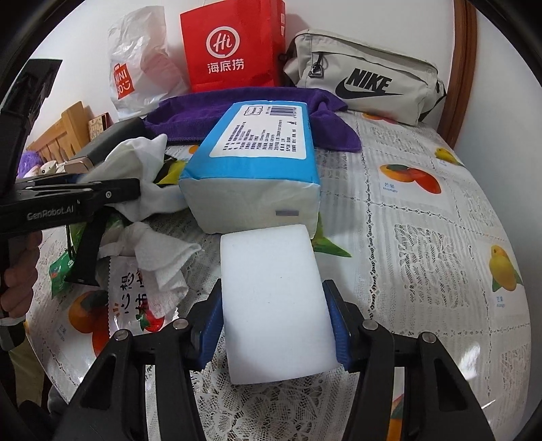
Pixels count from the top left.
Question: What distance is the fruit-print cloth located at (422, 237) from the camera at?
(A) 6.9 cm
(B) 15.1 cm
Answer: (B) 15.1 cm

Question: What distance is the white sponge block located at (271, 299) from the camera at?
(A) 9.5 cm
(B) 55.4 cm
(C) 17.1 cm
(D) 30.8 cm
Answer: (A) 9.5 cm

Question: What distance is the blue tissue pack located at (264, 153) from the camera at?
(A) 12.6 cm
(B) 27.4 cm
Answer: (A) 12.6 cm

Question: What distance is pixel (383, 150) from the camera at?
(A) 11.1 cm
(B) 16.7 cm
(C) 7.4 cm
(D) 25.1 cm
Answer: (D) 25.1 cm

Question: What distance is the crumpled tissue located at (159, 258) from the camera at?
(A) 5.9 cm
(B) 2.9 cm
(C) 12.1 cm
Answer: (C) 12.1 cm

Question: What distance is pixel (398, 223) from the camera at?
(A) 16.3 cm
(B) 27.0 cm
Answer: (A) 16.3 cm

